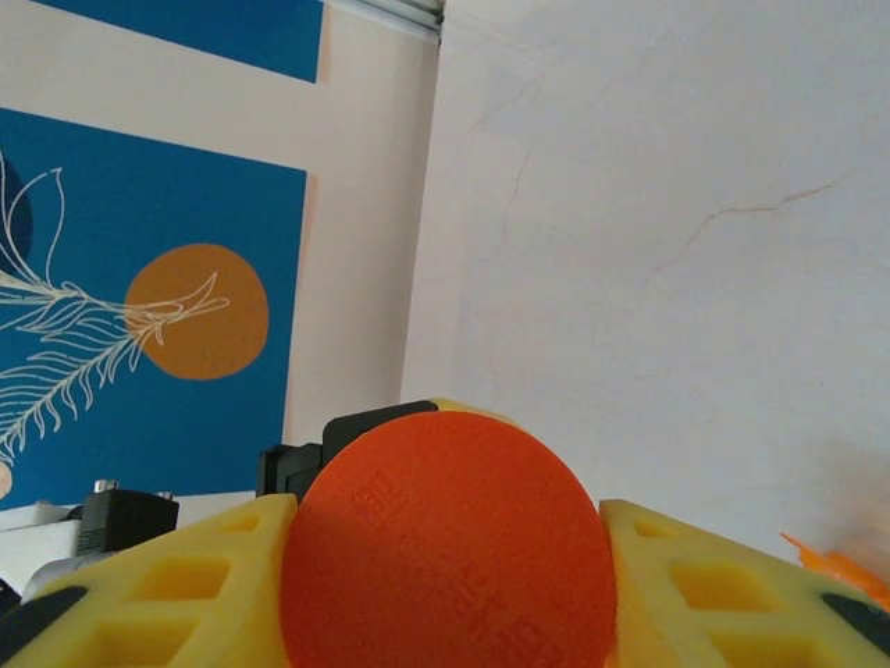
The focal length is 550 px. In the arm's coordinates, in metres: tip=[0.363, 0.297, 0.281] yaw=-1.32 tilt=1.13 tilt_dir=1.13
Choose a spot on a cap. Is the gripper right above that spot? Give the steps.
Cap: at (452, 557)
Where the gripper would land: (450, 529)
Offset right in the picture ≈ 0.015 m
Offset up in the picture ≈ -0.001 m
Picture right, in the arm's axes = (cos(yaw), sin(yaw)) = (cos(-1.32), sin(-1.32)) = (0.248, -0.969)
Picture up, in the arm's axes = (-sin(yaw), cos(yaw)) = (0.969, 0.248)
Move = offset right * picture right + offset up * picture up = 0.015 * (0.248, -0.969) + (-0.001) * (0.969, 0.248) = (0.003, -0.015) m
Goal = tip + move = (0.363, 0.297) + (0.003, -0.015) = (0.366, 0.282) m
Length of the move = sqrt(0.003^2 + (-0.015)^2) = 0.015 m
Lined up (within 0.02 m)? 0.015 < 0.02, so yes
